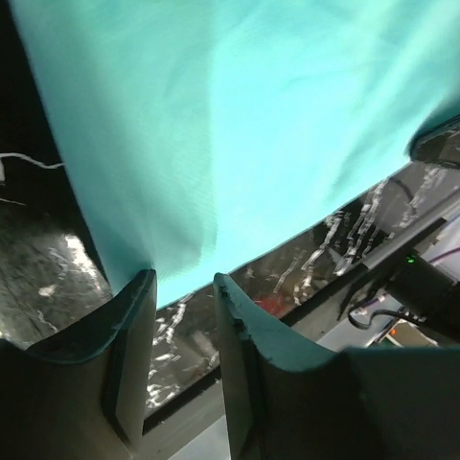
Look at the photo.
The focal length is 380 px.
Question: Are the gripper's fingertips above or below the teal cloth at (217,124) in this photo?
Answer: The gripper's fingertips appear below the teal cloth at (217,124) in the photo.

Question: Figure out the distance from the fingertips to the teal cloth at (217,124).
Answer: It measures 62 mm.

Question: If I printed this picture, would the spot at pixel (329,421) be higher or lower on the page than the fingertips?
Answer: The spot at pixel (329,421) is lower in the picture.

